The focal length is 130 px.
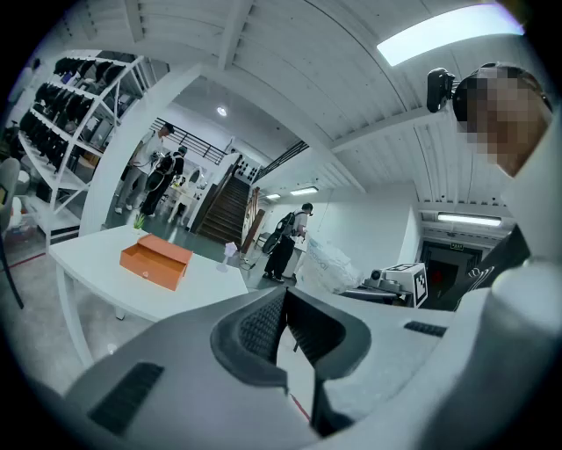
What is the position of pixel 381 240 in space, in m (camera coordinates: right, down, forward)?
(1.656, 0.283, 1.907)

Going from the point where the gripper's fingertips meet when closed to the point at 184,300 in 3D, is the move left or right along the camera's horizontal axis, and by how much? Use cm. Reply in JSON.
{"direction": "left", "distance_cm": 36.2}

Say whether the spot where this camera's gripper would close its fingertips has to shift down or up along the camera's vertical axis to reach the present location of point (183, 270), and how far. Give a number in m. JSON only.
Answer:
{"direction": "down", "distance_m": 0.139}

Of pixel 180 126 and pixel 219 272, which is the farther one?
pixel 180 126

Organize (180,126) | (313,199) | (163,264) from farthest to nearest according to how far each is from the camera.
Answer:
(180,126) > (313,199) > (163,264)

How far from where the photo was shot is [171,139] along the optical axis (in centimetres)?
471.8

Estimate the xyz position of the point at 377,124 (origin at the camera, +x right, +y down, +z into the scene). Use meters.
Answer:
(1.151, -1.207, 1.180)

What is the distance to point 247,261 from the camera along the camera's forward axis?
2810 millimetres

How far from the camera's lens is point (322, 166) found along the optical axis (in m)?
2.674

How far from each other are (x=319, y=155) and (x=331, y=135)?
447 mm

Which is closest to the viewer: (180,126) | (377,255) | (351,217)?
(377,255)

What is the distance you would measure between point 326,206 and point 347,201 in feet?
1.996

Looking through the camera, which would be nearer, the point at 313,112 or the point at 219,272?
the point at 219,272

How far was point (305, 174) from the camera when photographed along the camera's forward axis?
10.932ft

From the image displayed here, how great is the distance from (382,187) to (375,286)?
2794 millimetres

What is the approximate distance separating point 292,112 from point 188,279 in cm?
215.2

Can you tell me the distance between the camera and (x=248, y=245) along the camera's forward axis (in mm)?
3368

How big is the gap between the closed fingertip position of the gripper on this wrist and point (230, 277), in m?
0.748

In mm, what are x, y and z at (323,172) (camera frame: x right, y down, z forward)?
(961, -1187, 2907)

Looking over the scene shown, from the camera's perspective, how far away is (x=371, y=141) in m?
1.515

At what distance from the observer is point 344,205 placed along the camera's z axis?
9.301 feet

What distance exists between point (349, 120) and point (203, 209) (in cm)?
326.9

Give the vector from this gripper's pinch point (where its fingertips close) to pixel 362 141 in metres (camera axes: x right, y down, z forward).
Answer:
(1.031, -1.128, 1.299)

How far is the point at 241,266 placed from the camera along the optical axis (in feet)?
7.995

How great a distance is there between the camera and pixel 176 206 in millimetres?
2510

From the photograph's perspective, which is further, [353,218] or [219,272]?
[353,218]

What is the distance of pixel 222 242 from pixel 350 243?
9.578ft
